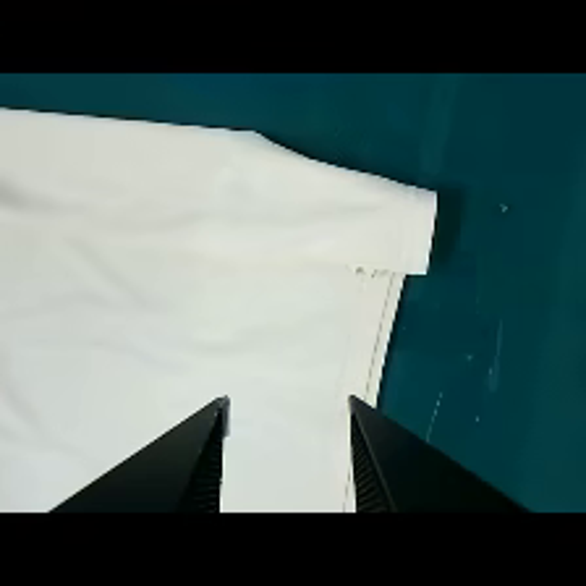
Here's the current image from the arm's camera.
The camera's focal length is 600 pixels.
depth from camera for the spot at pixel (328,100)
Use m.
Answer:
It's roughly 0.391 metres from the lens.
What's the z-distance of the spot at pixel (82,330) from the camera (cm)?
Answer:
It's roughly 45.2 centimetres from the lens.
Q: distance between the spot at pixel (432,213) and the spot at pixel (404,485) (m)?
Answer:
About 0.277 metres apart.
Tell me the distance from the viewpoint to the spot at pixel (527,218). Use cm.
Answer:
Close to 36.7 centimetres.
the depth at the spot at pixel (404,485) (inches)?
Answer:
That's 4.5 inches.
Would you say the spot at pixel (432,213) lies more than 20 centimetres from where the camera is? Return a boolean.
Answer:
true
